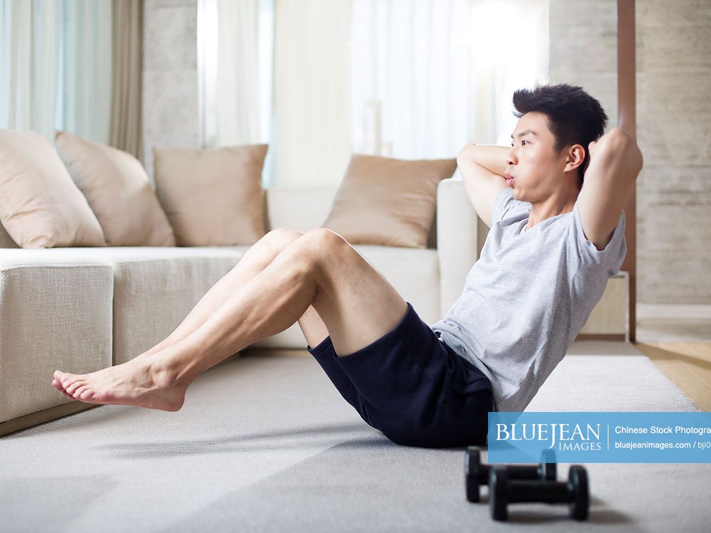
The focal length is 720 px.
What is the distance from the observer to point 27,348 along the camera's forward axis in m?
1.67

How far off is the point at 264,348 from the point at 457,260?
3.07ft

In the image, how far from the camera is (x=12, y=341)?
1.63m

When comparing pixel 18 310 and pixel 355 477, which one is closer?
pixel 355 477

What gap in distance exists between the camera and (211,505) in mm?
1153

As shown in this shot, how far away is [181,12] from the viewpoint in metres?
4.48

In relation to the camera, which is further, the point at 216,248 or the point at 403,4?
the point at 403,4

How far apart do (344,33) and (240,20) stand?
2.25 feet

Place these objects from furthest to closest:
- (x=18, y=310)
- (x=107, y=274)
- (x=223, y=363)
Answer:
(x=223, y=363)
(x=107, y=274)
(x=18, y=310)

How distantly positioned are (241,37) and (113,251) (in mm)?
2705

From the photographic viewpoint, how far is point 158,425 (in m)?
1.75

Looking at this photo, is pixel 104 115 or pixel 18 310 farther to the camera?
pixel 104 115

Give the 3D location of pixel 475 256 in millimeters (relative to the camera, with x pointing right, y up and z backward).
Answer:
(491, 42, -2945)

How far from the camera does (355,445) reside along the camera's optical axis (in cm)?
156

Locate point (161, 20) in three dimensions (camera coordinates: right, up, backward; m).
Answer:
(-1.21, 1.53, -4.48)

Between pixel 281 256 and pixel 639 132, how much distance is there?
15.3ft

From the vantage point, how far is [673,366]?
271 cm

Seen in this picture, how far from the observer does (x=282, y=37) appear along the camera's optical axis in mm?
4732

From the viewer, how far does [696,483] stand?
1279mm

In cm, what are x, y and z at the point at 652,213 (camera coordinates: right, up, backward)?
(221, 40, -538)

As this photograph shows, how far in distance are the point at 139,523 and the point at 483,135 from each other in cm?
405

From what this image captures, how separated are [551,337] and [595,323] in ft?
7.35

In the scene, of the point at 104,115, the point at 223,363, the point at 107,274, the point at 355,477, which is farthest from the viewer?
the point at 104,115
